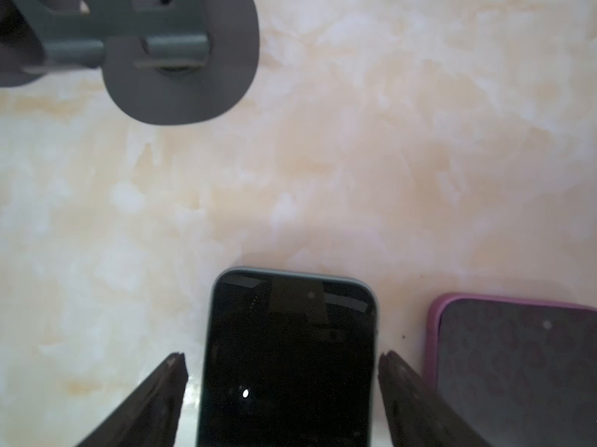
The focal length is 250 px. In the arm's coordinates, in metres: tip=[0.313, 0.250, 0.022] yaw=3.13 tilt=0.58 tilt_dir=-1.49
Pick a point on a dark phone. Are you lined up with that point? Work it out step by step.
Dark phone: at (288, 348)
Spot straight below the gripper: (279, 356)
Offset right in the image ≈ 0.004 m
Offset up in the image ≈ 0.003 m
Image right, in the arm's axes = (cos(yaw), sin(yaw)) = (cos(3.13), sin(3.13)) = (-1.000, 0.012)
Image up, in the arm's axes = (-sin(yaw), cos(yaw)) = (-0.012, -1.000)
Move = offset right × image right + offset up × image up = 0.004 × (-1.000, 0.012) + 0.003 × (-0.012, -1.000) = (-0.004, -0.003) m
Goal = tip + move = (0.313, 0.250) + (-0.004, -0.003) = (0.309, 0.247) m
Length of the move = √((-0.004)² + (-0.003)²) = 0.005 m
Lined up (within 0.02 m)? 0.005 < 0.02, so yes
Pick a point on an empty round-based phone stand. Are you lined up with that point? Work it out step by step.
Empty round-based phone stand: at (180, 77)
Spot straight below the gripper: (279, 356)
Offset right in the image ≈ -0.050 m
Offset up in the image ≈ 0.122 m
Image right, in the arm's axes = (cos(yaw), sin(yaw)) = (cos(3.13), sin(3.13)) = (-1.000, 0.012)
Image up, in the arm's axes = (-sin(yaw), cos(yaw)) = (-0.012, -1.000)
Move = offset right × image right + offset up × image up = -0.050 × (-1.000, 0.012) + 0.122 × (-0.012, -1.000) = (0.049, -0.123) m
Goal = tip + move = (0.313, 0.250) + (0.049, -0.123) = (0.362, 0.127) m
Length of the move = √(0.049² + (-0.123)²) = 0.132 m
Lined up (within 0.02 m)? 0.132 ≥ 0.02, so no
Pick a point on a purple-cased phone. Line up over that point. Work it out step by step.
Purple-cased phone: at (525, 367)
Spot straight below the gripper: (279, 356)
Offset right in the image ≈ 0.097 m
Offset up in the image ≈ -0.002 m
Image right, in the arm's axes = (cos(yaw), sin(yaw)) = (cos(3.13), sin(3.13)) = (-1.000, 0.012)
Image up, in the arm's axes = (-sin(yaw), cos(yaw)) = (-0.012, -1.000)
Move = offset right × image right + offset up × image up = 0.097 × (-1.000, 0.012) + (-0.002) × (-0.012, -1.000) = (-0.097, 0.003) m
Goal = tip + move = (0.313, 0.250) + (-0.097, 0.003) = (0.216, 0.253) m
Length of the move = √((-0.097)² + 0.003²) = 0.097 m
Already lined up (within 0.02 m)? 0.097 ≥ 0.02, so no
